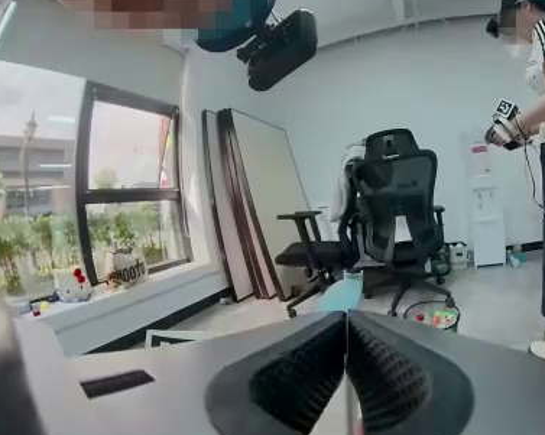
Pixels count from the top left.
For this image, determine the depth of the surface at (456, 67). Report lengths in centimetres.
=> About 135 cm from the camera.
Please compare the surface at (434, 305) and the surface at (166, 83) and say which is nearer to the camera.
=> That would be the surface at (434, 305).
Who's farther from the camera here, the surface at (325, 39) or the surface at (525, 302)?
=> the surface at (325, 39)
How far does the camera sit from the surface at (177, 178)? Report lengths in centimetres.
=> Roughly 214 cm.
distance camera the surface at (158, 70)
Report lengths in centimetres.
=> Around 198 cm.
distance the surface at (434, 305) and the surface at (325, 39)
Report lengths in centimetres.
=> It comes to 289 cm.
